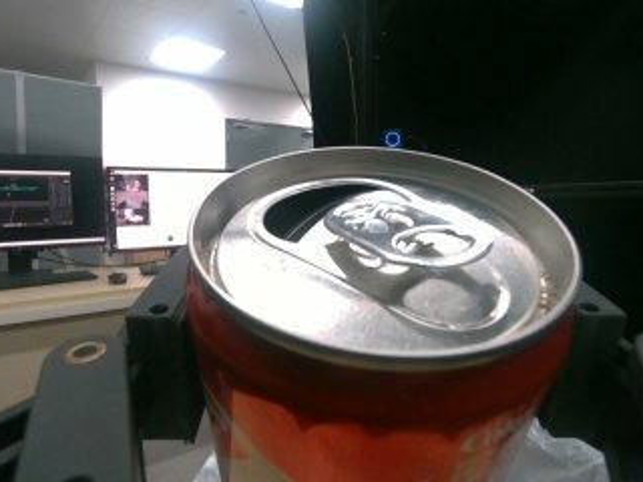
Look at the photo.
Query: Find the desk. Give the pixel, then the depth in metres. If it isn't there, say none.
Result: x=29, y=304, 1.31 m
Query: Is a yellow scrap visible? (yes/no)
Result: No
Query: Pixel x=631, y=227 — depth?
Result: It's 1.03 m away.
